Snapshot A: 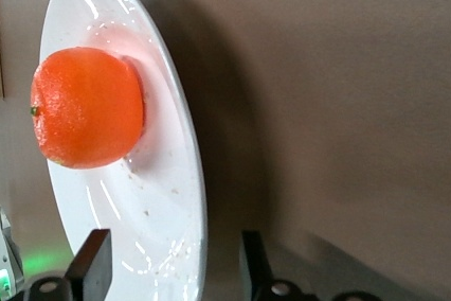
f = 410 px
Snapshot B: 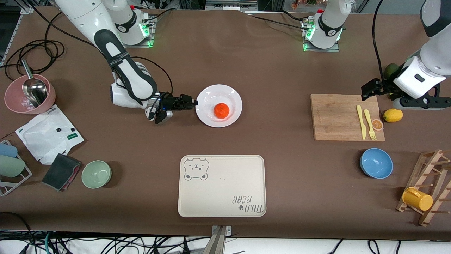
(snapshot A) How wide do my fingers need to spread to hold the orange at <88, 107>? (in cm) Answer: 6.4
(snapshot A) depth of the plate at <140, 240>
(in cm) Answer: 27.8
